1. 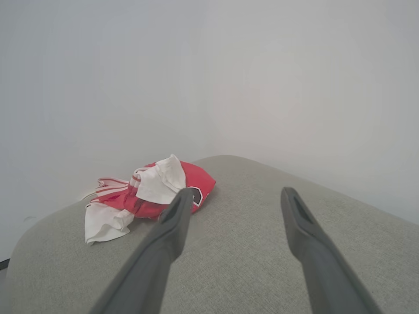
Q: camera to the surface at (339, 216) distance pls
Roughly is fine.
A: 0.33 m
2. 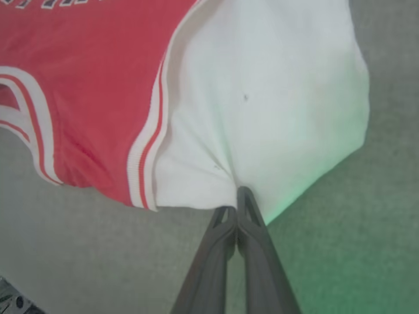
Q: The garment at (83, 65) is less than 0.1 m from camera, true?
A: no
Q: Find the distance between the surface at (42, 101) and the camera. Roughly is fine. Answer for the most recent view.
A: 0.17 m
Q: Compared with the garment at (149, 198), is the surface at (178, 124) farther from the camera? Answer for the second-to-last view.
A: yes
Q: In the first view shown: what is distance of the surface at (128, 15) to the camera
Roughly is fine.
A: 0.79 m
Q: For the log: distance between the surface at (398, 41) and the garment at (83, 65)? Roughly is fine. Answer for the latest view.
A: 0.20 m
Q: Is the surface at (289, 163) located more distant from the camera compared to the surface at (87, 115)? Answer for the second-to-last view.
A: no
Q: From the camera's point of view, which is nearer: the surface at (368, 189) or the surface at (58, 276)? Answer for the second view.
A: the surface at (368, 189)
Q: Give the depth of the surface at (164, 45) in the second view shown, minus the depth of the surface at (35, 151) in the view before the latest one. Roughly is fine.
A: -0.66 m
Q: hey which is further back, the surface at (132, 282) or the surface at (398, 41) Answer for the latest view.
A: the surface at (132, 282)
